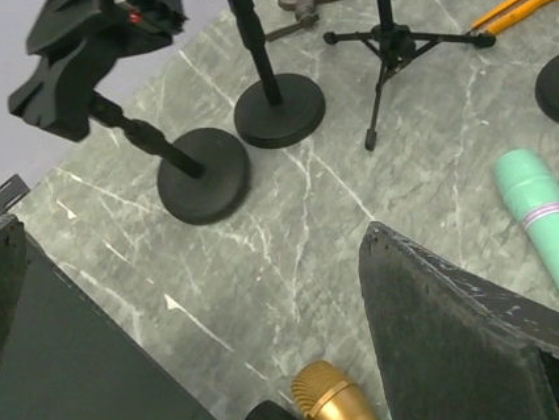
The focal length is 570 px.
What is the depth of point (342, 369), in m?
0.473
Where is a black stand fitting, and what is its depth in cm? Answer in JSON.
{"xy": [280, 105], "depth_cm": 66.5}
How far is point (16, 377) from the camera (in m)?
0.301
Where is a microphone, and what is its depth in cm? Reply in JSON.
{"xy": [330, 402], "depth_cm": 41.8}
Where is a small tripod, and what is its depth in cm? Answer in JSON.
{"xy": [389, 40], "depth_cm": 60.2}
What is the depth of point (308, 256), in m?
0.549
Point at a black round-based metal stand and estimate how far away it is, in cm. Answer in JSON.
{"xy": [203, 199], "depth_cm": 60.8}
